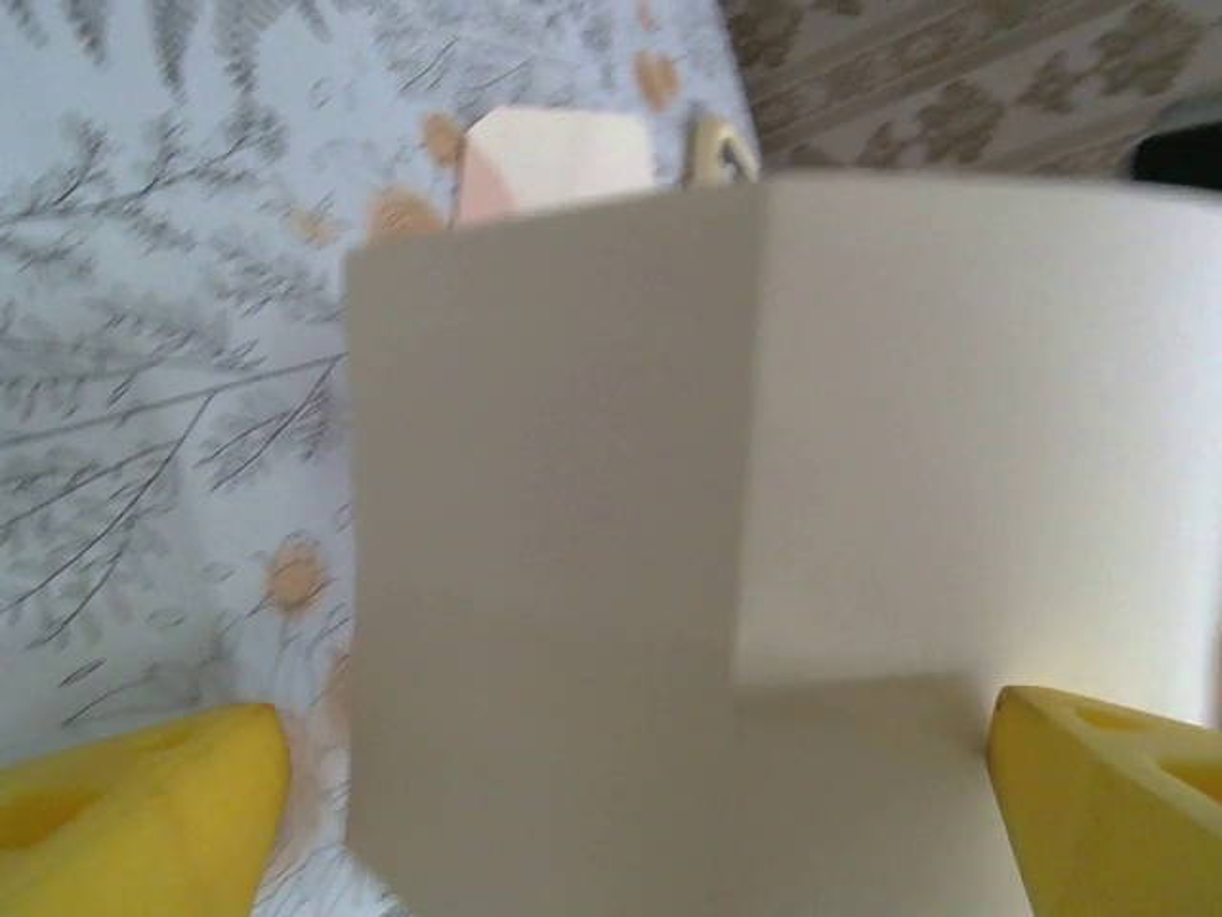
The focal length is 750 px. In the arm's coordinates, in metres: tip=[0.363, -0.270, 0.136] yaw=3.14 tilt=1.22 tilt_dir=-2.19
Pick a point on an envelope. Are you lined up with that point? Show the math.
Envelope: pixel (554, 157)
Going straight down, the gripper lands at: (145, 758)
Offset right in the picture ≈ 0.114 m
Offset up in the picture ≈ 0.257 m
Picture right, in the arm's axes = (cos(yaw), sin(yaw)) = (cos(3.14), sin(3.14)) = (-1.000, 0.002)
Picture up, in the arm's axes = (-sin(yaw), cos(yaw)) = (-0.002, -1.000)
Move = offset right × picture right + offset up × picture up = 0.114 × (-1.000, 0.002) + 0.257 × (-0.002, -1.000) = (-0.115, -0.257) m
Goal = tip + move = (0.363, -0.270) + (-0.115, -0.257) = (0.248, -0.527) m
Distance to move = √((-0.115)² + (-0.257)²) = 0.282 m
Lined up (within 0.02 m)? 0.282 ≥ 0.02, so no
